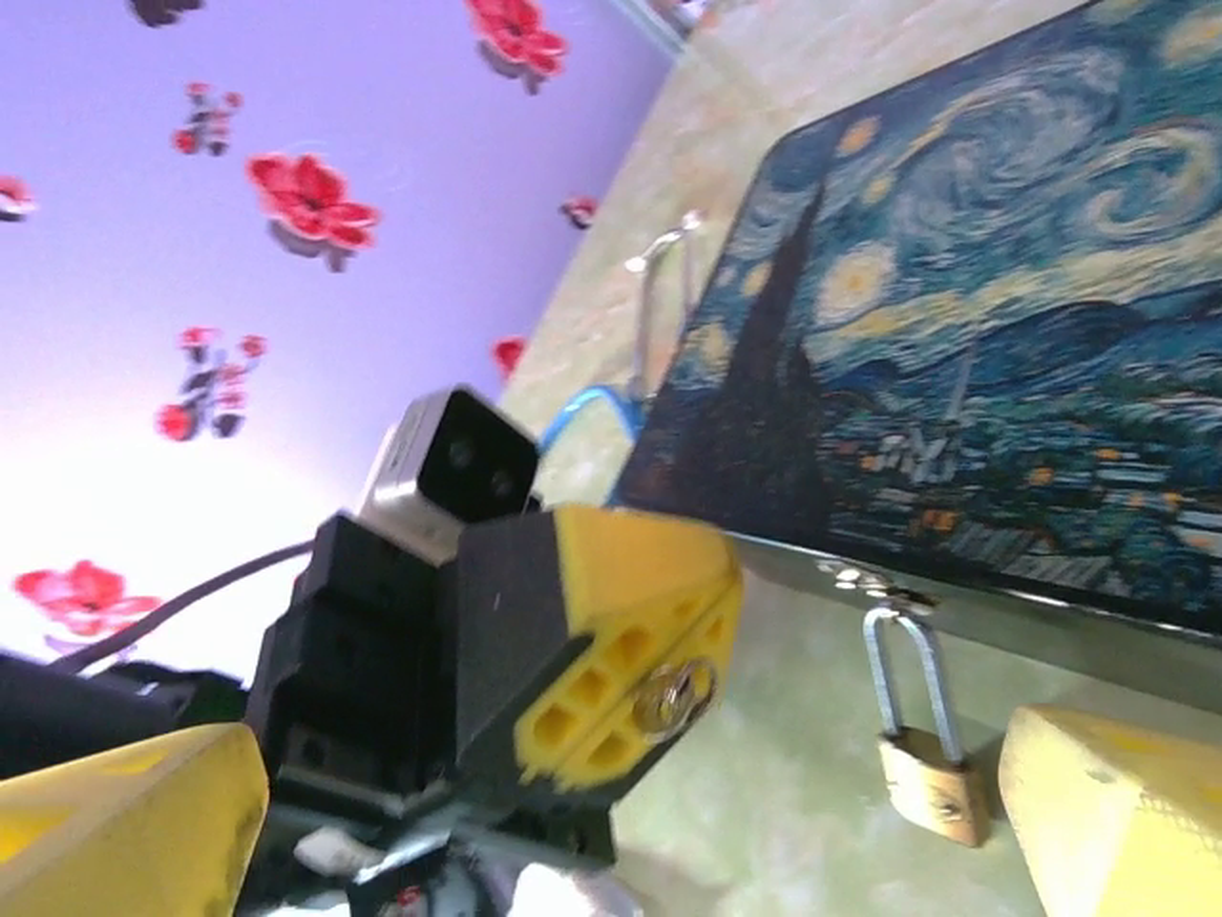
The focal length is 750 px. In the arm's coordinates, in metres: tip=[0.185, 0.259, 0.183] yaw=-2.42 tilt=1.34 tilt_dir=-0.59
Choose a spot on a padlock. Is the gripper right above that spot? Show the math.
Padlock: at (936, 788)
Going straight down, the gripper lands at: (993, 883)
Gap right in the image ≈ -0.035 m
Gap up in the image ≈ 0.043 m
Image right, in the arm's axes = (cos(yaw), sin(yaw)) = (cos(-2.42), sin(-2.42)) = (-0.751, -0.661)
Image up, in the arm's axes = (-sin(yaw), cos(yaw)) = (0.661, -0.751)
Move = gap right × image right + gap up × image up = -0.035 × (-0.751, -0.661) + 0.043 × (0.661, -0.751) = (0.055, -0.009) m
Goal = tip + move = (0.185, 0.259) + (0.055, -0.009) = (0.240, 0.250) m
Distance to move = √(0.055² + (-0.009)²) = 0.056 m
Lined up (within 0.02 m)? 0.056 ≥ 0.02, so no
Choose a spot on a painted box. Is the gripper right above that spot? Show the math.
Painted box: at (948, 367)
Going straight down, the gripper lands at: (993, 883)
Gap right in the image ≈ 0.035 m, ignoring height (the point only appears left of the landing spot because of the viewpoint)
Gap up in the image ≈ 0.114 m
Image right, in the arm's axes = (cos(yaw), sin(yaw)) = (cos(-2.42), sin(-2.42)) = (-0.751, -0.661)
Image up, in the arm's axes = (-sin(yaw), cos(yaw)) = (0.661, -0.751)
Move = gap right × image right + gap up × image up = 0.035 × (-0.751, -0.661) + 0.114 × (0.661, -0.751) = (0.049, -0.109) m
Goal = tip + move = (0.185, 0.259) + (0.049, -0.109) = (0.234, 0.150) m
Distance to move = √(0.049² + (-0.109)²) = 0.120 m
Lined up (within 0.02 m)? 0.120 ≥ 0.02, so no
